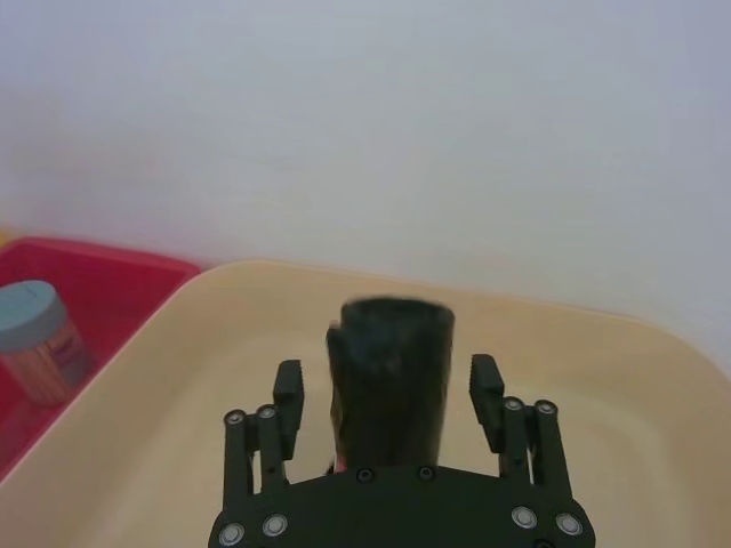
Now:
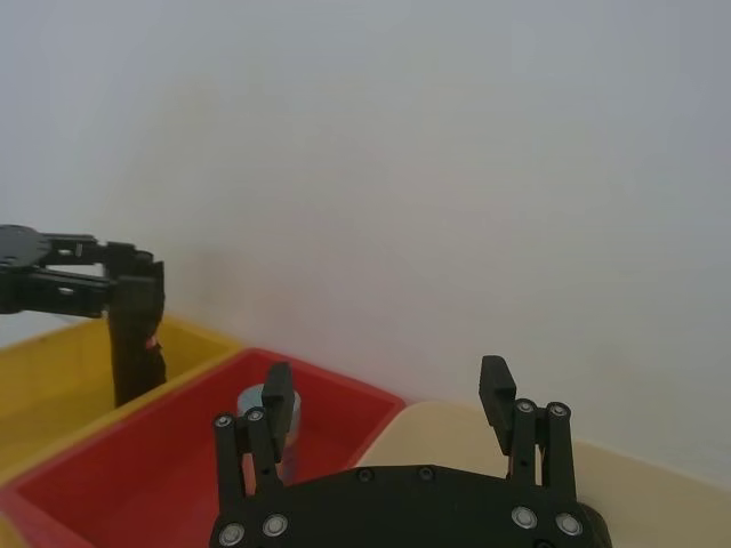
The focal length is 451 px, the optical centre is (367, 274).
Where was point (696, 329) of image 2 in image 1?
[511, 141]
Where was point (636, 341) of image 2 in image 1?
[453, 165]
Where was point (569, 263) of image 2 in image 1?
[364, 76]
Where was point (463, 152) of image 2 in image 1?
out of view
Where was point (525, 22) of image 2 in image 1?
out of view
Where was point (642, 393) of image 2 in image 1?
[466, 222]
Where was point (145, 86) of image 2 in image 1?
out of view
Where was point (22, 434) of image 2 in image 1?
out of view
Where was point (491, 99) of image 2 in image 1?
out of view
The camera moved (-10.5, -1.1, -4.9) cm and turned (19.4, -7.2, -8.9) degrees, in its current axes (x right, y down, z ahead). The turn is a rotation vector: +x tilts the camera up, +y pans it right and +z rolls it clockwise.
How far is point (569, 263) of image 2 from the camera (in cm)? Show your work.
In image 1: (364, 76)
Lens distortion: small
Corrected for the turn = (364, 76) rotated by (-19.4, 7.2, 8.9) degrees = (436, 245)
Disparity in x = 436 − 569 = -133 px
Pixels from centre = 436 − 367 = 69 px
Depth = (focal length × move right − pixels from centre × move ahead) ÷ disparity = (451 × (-10.5) − 69 × (-4.9)) ÷ (-133) = (-4735.5 − (-338.1)) ÷ (-133) = -4397.4 ÷ (-133) = 33.1 cm
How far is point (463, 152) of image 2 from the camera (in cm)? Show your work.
In image 1: out of view, so can't triangulate
Depth by eye ≈ 33.8 cm
